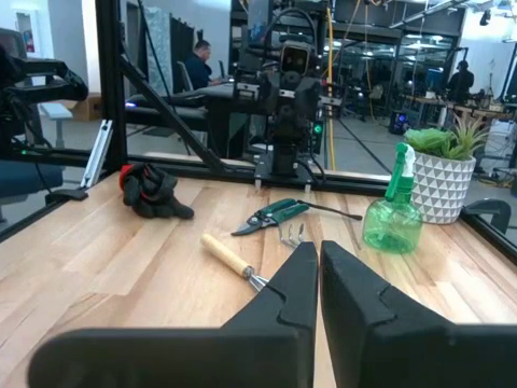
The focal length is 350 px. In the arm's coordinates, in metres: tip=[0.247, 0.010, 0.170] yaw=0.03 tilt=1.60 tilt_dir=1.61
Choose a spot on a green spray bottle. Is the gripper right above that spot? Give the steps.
Green spray bottle: pixel (392, 225)
Going straight down, the gripper lands: below the image
Offset right in the image ≈ 0.160 m
Offset up in the image ≈ 0.369 m
Image right, in the arm's axes = (cos(yaw), sin(yaw)) = (cos(0.03), sin(0.03)) = (1.000, 0.030)
Image up, in the arm's axes = (-sin(yaw), cos(yaw)) = (-0.030, 1.000)
Move = offset right × image right + offset up × image up = 0.160 × (1.000, 0.030) + 0.369 × (-0.030, 1.000) = (0.149, 0.374) m
Goal = tip + move = (0.247, 0.010) + (0.149, 0.374) = (0.396, 0.384) m
Distance to move = √(0.149² + 0.374²) = 0.403 m
Lined up (within 0.02 m)? 0.403 ≥ 0.02, so no
